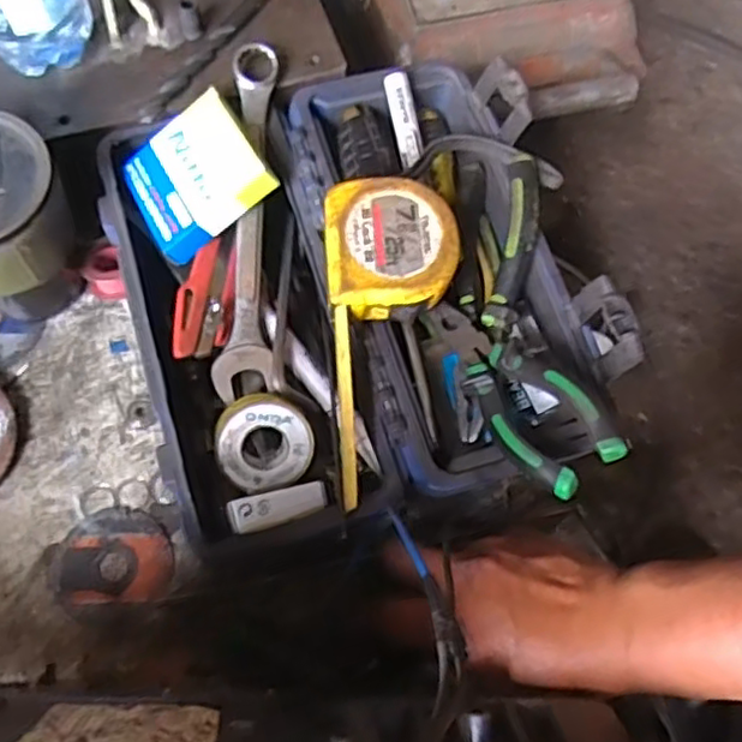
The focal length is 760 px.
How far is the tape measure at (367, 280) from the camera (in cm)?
41.0
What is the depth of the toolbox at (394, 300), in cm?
45.5
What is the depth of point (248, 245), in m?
0.456
